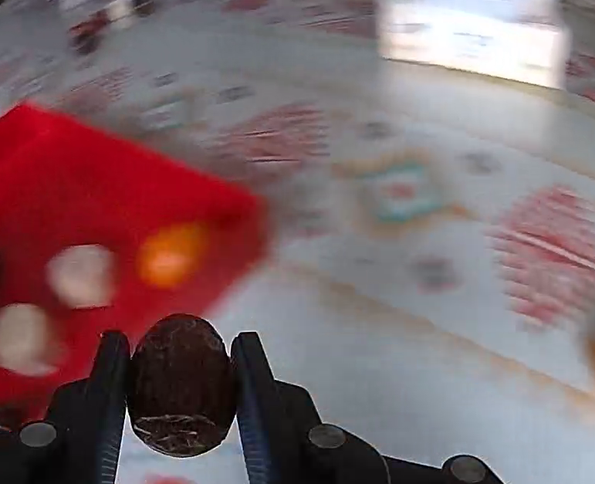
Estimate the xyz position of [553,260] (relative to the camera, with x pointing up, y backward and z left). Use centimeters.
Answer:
(-1.1, -22.2, -13.6)

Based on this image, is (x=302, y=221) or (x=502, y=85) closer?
(x=302, y=221)

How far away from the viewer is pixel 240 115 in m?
0.320

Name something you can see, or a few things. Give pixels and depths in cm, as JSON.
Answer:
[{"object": "dark brown fruit", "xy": [180, 397], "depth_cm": 9.9}, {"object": "red tray", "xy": [59, 161], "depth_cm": 30.2}]

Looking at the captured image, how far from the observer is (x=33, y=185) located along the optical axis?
0.946 ft

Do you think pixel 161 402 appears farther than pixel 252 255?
No

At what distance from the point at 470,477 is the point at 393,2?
1.043ft

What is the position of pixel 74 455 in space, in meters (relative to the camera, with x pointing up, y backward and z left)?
(-0.037, -0.069, 0.036)

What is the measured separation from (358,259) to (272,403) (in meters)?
0.149

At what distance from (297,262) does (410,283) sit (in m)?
0.057

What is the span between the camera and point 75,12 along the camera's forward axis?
52.5cm

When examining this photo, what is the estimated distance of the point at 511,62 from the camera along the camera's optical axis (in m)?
0.306

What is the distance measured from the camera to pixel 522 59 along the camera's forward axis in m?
0.302

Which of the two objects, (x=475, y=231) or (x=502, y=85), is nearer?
(x=475, y=231)

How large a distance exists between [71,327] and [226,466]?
0.347ft

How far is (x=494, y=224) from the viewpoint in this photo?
241mm

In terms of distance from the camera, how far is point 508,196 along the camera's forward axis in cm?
25.3

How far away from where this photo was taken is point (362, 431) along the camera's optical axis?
0.179m
